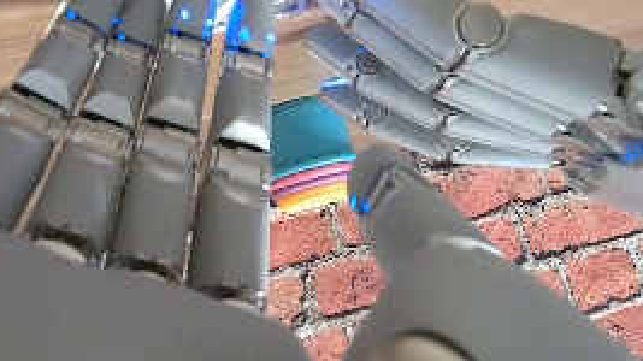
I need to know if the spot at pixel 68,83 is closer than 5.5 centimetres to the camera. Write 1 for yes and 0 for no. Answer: 0
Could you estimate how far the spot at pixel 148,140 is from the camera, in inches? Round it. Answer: The depth is 4 inches.
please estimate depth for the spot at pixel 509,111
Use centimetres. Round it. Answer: I'd estimate 19 centimetres.
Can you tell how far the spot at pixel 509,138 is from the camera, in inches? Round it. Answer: 8 inches, roughly.
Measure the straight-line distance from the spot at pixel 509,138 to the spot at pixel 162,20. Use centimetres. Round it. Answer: They're about 13 centimetres apart.
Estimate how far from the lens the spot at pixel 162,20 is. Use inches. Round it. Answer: Roughly 5 inches from the viewpoint.
